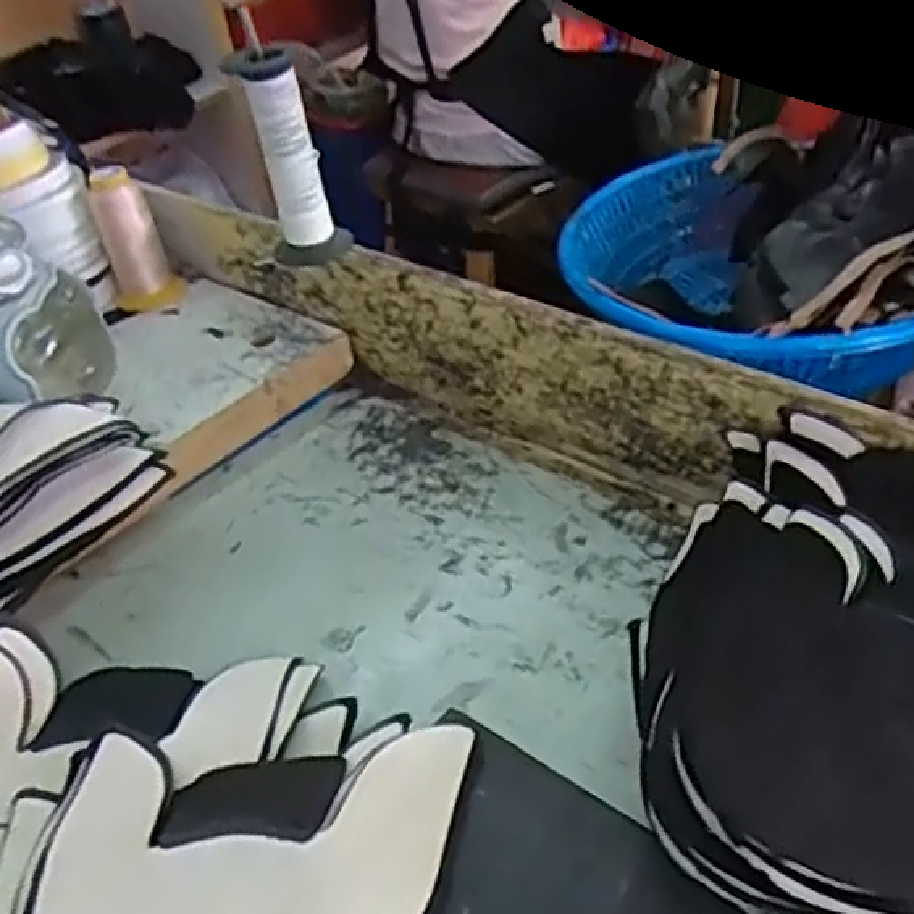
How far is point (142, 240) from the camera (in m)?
0.806
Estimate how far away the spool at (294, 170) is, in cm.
69.3
